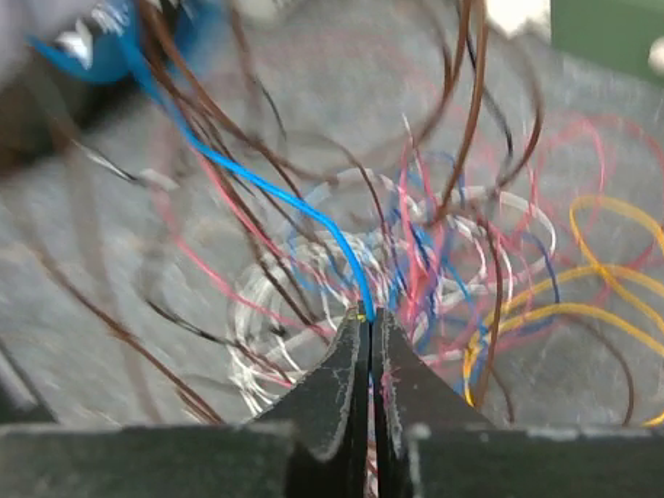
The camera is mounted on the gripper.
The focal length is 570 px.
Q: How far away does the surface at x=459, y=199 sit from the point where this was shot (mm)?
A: 394 mm or so.
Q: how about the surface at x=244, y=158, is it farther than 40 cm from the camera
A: Yes
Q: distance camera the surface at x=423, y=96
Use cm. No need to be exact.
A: It's roughly 46 cm from the lens.
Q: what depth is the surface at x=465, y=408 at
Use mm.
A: 84 mm or so.
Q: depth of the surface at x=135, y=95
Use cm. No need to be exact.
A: 58 cm from the camera.
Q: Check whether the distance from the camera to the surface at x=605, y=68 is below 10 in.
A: No
